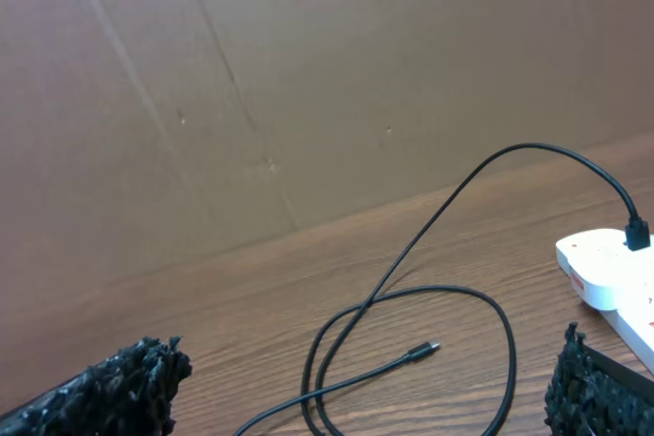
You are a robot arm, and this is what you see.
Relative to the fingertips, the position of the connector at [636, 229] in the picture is higher.
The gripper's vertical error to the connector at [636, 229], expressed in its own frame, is 5.2 centimeters down.
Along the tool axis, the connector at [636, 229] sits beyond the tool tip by 17.7 centimeters.
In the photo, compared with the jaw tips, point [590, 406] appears lower.
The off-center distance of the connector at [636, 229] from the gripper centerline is 18.9 centimeters to the right.
